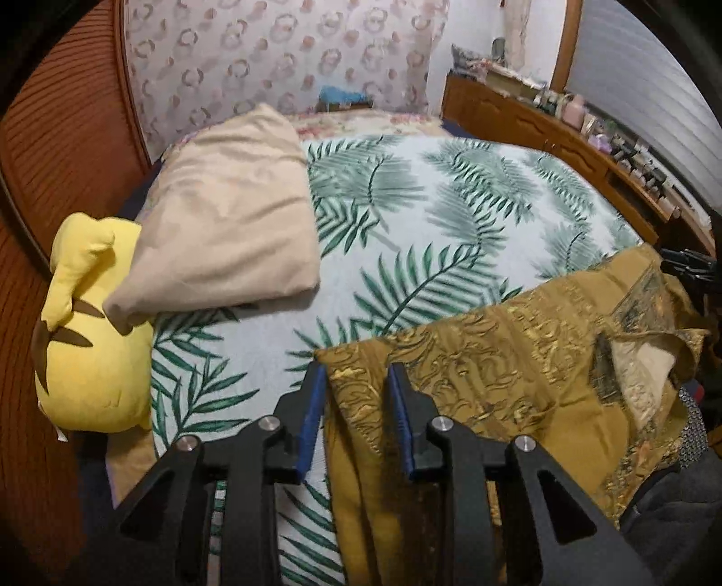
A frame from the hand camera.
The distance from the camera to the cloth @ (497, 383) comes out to 12.7 centimeters.
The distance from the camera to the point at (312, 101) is 162.2 centimeters.
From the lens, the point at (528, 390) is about 12.6 centimeters away.
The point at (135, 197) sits 63.8 centimeters from the camera.
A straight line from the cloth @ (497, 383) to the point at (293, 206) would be 17.2 centimeters long.
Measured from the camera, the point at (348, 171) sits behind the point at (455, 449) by 20.6 centimeters.
